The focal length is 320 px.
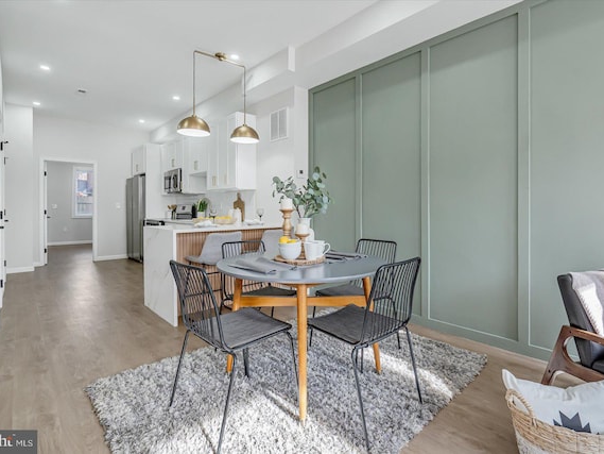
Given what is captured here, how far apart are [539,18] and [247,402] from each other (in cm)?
325

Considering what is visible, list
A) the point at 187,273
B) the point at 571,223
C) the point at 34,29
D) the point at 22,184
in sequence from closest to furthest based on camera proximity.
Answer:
the point at 187,273 → the point at 571,223 → the point at 34,29 → the point at 22,184

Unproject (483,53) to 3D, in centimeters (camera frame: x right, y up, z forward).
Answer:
(148, 141, 264)

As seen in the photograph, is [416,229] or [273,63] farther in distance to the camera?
[273,63]

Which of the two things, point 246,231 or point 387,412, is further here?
point 246,231

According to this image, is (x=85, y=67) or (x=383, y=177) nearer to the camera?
(x=383, y=177)

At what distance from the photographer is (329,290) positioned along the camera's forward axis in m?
2.39

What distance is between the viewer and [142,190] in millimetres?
6625

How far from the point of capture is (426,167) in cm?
300

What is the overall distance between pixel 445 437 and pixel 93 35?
4.57 m

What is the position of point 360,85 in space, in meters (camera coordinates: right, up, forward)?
(0.64, 1.55, 3.56)

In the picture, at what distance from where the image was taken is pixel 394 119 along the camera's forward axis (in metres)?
3.27

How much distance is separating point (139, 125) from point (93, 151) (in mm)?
1077

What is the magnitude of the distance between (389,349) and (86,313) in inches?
123

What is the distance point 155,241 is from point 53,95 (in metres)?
3.74

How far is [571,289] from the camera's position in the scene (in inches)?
63.9

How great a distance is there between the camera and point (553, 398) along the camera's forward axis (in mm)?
1492

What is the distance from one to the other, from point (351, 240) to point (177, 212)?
4.19 metres

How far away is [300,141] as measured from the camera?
4.15 metres

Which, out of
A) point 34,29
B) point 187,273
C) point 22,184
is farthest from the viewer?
point 22,184

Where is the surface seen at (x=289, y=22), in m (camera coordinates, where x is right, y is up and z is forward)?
(-0.12, 1.99, 3.16)

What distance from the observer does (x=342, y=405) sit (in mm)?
1797

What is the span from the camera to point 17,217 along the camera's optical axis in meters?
5.55
